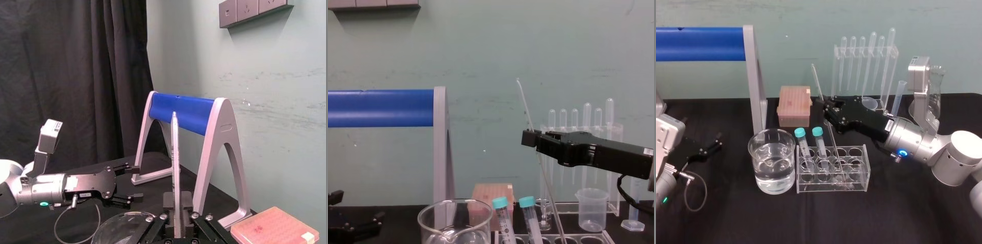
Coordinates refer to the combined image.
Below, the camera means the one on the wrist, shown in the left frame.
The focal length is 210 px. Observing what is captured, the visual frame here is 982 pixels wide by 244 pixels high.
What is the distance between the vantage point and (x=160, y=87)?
53.65 inches

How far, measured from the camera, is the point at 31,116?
1166mm

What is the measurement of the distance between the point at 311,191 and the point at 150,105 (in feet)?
1.780

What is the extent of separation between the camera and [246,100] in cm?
76.3

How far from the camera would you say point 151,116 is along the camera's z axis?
578 millimetres

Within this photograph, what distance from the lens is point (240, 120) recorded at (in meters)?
0.801

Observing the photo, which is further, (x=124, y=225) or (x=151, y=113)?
(x=151, y=113)

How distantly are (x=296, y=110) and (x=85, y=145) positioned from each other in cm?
103.8

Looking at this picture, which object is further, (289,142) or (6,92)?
(6,92)

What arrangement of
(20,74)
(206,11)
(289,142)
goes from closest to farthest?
1. (289,142)
2. (206,11)
3. (20,74)

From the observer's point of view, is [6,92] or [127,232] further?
[6,92]

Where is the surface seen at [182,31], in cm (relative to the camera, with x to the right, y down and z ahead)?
(10.2, -45.7, 104.0)

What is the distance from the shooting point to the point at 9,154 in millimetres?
1178

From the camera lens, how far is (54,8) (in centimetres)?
108.9

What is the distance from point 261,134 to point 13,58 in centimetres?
127.1

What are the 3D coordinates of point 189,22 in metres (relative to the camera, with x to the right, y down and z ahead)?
(0.128, -0.476, 0.981)

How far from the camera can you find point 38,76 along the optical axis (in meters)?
1.136

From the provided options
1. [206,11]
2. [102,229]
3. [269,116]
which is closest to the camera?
[102,229]

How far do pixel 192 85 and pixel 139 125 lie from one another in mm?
337

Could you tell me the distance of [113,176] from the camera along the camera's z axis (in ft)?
1.378

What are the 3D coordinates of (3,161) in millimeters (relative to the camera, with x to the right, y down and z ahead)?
(-313, 78, 401)

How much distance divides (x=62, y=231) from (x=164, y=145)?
0.861 meters

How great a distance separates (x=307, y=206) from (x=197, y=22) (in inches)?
32.77
